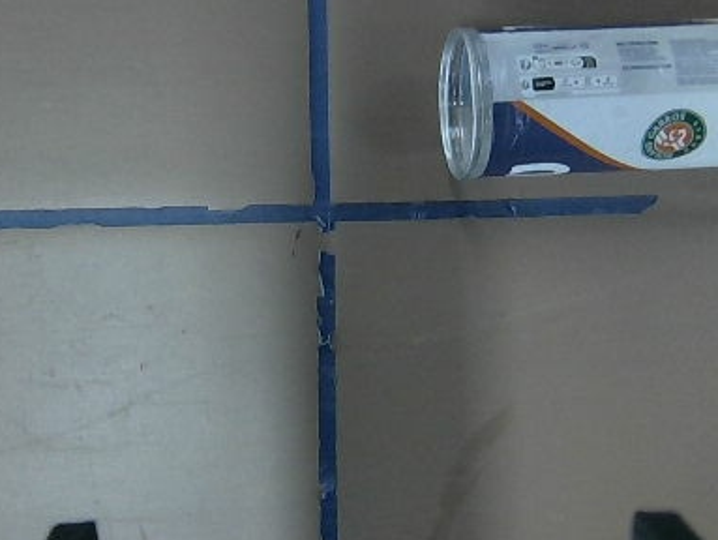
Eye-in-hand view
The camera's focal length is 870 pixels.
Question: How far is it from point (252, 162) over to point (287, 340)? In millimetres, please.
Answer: approx. 101 millimetres

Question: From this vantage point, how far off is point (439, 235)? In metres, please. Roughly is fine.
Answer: approx. 0.48 metres

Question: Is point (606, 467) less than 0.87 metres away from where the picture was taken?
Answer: yes

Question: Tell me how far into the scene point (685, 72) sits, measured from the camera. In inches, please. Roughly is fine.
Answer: approx. 16 inches

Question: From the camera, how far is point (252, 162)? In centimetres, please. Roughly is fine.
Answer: approx. 46 centimetres

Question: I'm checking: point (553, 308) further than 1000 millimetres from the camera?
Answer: no

